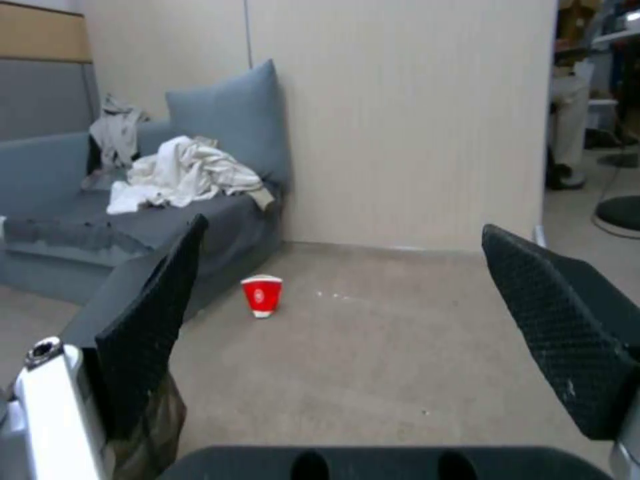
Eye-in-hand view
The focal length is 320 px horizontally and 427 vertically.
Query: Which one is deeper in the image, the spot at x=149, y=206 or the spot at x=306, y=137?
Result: The spot at x=306, y=137 is the more distant one.
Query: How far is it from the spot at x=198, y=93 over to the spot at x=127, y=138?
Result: roughly 0.57 metres
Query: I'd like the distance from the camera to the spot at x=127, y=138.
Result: 1.85 metres from the camera.
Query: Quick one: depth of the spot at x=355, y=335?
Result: Approximately 1.02 metres.
